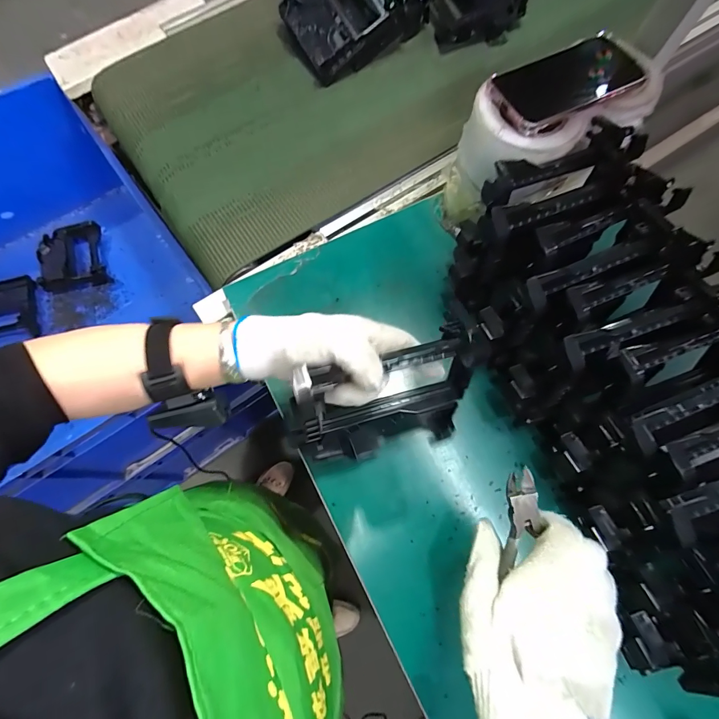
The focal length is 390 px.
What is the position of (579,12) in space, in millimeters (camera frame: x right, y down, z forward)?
(430, -678, 755)

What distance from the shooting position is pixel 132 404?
0.343 meters

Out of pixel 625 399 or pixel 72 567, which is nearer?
pixel 72 567

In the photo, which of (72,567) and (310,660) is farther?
(310,660)

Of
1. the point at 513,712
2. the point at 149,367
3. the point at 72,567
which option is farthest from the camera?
the point at 149,367

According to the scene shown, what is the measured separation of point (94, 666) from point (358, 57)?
2.591 ft

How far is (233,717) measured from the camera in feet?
0.567

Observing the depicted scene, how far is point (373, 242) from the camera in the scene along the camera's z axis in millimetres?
530

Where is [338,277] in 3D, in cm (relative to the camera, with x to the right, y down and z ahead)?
(-2.9, -11.3, 53.3)

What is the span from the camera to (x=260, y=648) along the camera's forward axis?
8.98 inches

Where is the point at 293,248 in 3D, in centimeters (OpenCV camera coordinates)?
(-9.6, -16.2, 56.6)

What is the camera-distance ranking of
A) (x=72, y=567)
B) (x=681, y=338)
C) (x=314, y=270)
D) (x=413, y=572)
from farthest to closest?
1. (x=314, y=270)
2. (x=413, y=572)
3. (x=681, y=338)
4. (x=72, y=567)

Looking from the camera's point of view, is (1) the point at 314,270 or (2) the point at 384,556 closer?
(2) the point at 384,556

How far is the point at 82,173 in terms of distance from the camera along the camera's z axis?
41.55 inches

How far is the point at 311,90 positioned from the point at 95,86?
39.4 cm

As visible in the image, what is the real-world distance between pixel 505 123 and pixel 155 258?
1002mm

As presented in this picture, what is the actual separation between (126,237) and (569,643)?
1.275 metres

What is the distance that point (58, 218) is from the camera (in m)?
1.090

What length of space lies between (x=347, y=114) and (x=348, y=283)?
1.023ft

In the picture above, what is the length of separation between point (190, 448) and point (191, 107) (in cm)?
76.4

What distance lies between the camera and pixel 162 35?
70.5cm

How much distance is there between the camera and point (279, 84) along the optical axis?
648mm

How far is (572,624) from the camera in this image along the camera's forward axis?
248 mm
